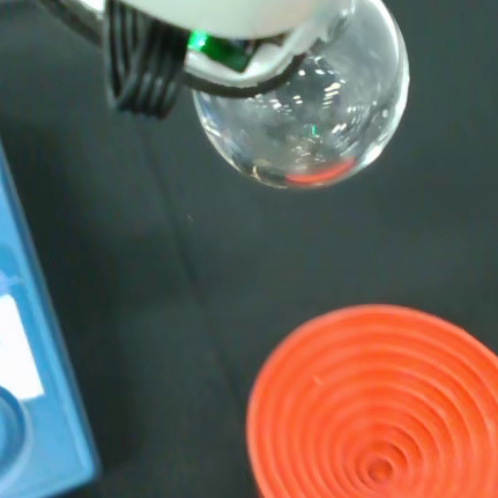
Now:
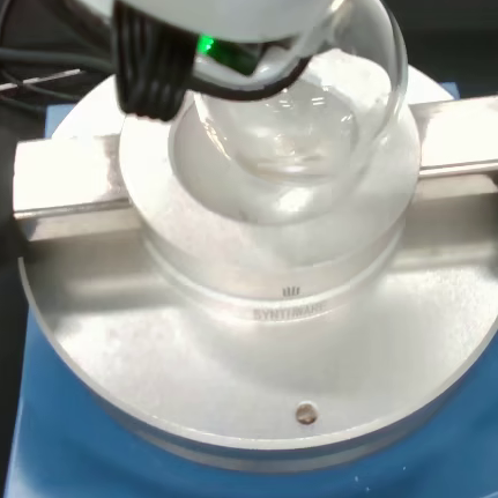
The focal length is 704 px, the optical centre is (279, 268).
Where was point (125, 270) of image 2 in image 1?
out of view
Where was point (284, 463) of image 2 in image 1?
out of view
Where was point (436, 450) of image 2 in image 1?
out of view
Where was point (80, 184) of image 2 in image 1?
out of view
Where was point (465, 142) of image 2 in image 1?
out of view
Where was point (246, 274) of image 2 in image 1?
out of view
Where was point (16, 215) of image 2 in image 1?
out of view
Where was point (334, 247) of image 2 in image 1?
out of view
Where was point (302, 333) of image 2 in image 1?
out of view
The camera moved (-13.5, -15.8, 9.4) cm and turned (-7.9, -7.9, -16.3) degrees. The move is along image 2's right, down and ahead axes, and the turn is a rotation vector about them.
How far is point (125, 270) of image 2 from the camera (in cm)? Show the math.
Same point in image 1: out of view, so can't triangulate
Estimated depth ≈ 19.8 cm
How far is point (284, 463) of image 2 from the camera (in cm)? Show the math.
Same point in image 1: out of view, so can't triangulate
Estimated depth ≈ 19.1 cm
